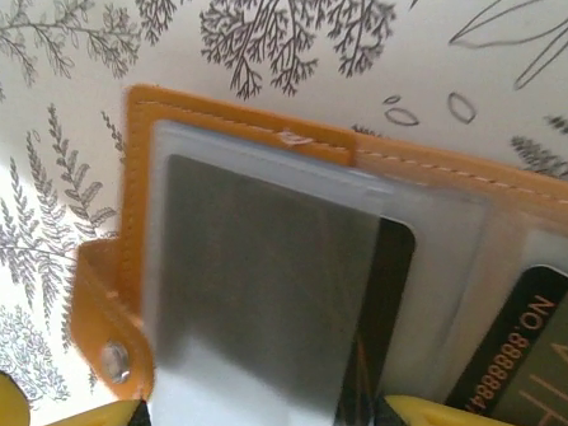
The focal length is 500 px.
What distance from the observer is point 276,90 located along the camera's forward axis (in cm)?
10.4

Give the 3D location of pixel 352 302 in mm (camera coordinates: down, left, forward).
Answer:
(16, -13, 92)

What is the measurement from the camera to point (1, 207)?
7.56 inches

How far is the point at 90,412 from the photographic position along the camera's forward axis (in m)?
0.079

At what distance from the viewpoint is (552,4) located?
73 millimetres

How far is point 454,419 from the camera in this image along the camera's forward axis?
0.079 meters

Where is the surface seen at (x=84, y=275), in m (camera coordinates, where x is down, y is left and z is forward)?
(0.016, 0.052, 0.126)

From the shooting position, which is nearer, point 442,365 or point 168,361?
point 442,365

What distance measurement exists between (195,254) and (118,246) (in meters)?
0.028

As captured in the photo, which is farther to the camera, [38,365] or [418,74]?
[38,365]

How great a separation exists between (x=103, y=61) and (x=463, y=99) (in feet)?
0.323

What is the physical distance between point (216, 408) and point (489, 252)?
0.075 meters

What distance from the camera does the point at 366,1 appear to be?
3.52 inches

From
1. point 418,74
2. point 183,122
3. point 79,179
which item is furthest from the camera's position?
point 79,179

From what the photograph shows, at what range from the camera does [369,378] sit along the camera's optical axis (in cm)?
9.3

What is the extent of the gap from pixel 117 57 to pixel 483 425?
0.120m

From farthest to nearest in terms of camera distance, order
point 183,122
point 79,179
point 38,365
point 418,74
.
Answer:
point 38,365, point 79,179, point 183,122, point 418,74

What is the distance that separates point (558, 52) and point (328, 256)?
4.8 cm

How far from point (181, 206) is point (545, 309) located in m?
0.075

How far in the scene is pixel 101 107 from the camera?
141 millimetres

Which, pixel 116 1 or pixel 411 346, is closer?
pixel 411 346

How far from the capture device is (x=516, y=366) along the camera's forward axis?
0.261 feet

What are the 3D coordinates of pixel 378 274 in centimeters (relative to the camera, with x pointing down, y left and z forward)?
(1.1, -1.7, 8.9)
